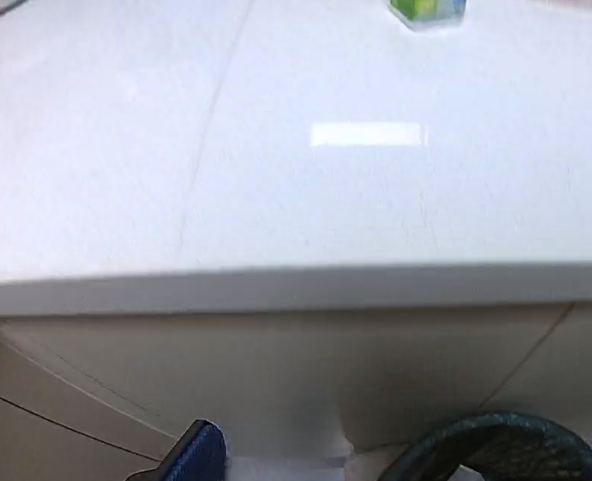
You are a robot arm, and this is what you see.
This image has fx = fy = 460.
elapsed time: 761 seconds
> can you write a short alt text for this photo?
a glossy white countertop seen from above, with a partly visible green item at the top edge.
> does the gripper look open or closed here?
it's hard to say, since the dark shapes at the bottom aren't clearly gripper fingers.
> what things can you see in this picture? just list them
white countertop, pale cabinet front, part of a green item, two dark objects at the bottom
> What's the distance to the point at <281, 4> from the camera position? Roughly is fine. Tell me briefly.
In this image, the depth of the point at <281, 4> is roughly 306 millimeters.
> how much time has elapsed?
761 seconds
